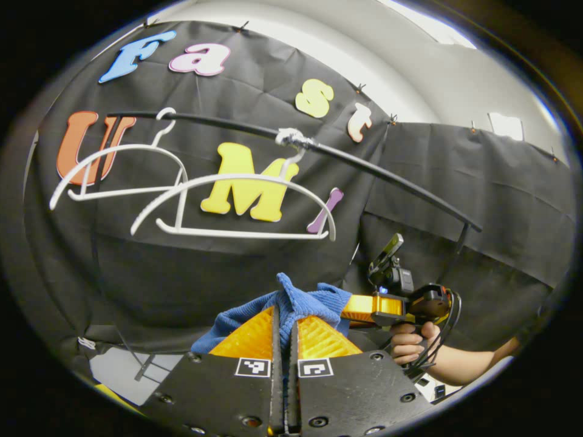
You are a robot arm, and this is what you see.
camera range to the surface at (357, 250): 106 cm.
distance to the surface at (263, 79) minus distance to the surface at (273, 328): 46 cm.
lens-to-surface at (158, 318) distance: 62 cm.
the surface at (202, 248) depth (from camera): 64 cm.
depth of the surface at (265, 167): 70 cm.
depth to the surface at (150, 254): 54 cm.
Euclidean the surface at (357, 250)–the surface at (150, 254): 102 cm.
